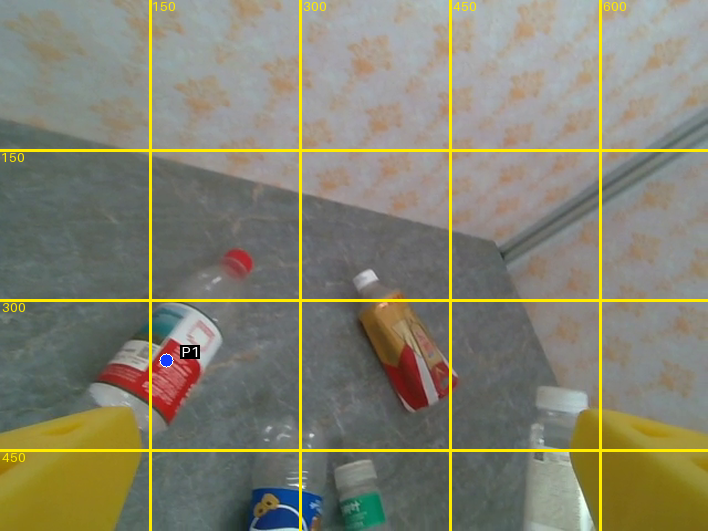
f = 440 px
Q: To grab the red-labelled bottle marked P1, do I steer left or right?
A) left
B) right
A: A
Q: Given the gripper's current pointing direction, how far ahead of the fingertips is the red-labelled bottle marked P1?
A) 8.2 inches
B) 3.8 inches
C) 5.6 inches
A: A
